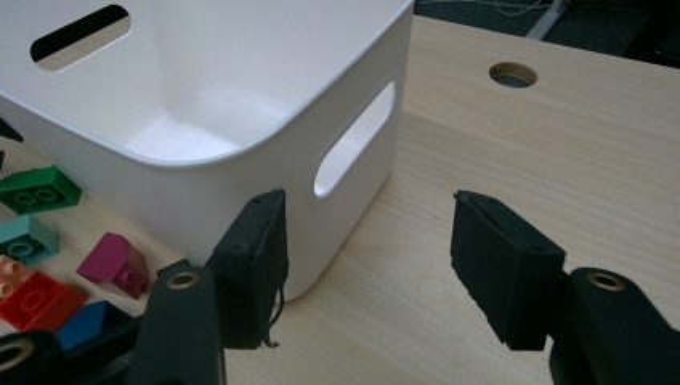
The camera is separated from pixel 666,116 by 0.320 meters.
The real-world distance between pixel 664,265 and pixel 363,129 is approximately 0.233 meters.
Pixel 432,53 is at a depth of 0.411 meters.
